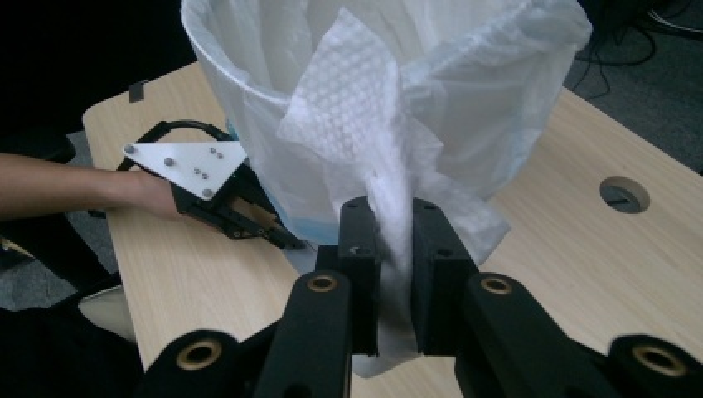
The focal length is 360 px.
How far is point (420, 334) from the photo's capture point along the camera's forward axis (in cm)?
8.5

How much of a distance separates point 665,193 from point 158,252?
0.566 m

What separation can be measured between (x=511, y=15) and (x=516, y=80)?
0.034 meters

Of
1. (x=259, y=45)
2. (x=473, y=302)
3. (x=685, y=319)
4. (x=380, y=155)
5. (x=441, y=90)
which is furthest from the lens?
(x=685, y=319)

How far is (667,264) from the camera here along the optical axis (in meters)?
0.347

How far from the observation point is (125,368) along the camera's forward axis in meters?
0.402

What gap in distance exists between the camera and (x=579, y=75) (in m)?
1.445

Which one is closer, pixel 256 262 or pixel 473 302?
pixel 473 302

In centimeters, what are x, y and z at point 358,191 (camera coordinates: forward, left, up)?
(13.0, -0.3, 0.3)

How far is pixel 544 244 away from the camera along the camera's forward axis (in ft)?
1.210

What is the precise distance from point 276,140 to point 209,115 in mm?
386

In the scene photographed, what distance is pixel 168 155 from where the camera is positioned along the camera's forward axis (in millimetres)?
272

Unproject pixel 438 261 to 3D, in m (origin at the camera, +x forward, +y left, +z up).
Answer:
(0.076, -0.019, -0.013)

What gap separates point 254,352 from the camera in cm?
6.4

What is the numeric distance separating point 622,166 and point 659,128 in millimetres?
1189

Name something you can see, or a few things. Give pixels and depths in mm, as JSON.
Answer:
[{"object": "liner", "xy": [498, 82], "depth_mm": 190}, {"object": "paper towel", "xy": [365, 125], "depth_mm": 123}]

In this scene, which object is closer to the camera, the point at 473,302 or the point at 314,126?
the point at 473,302

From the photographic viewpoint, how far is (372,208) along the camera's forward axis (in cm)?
11.0
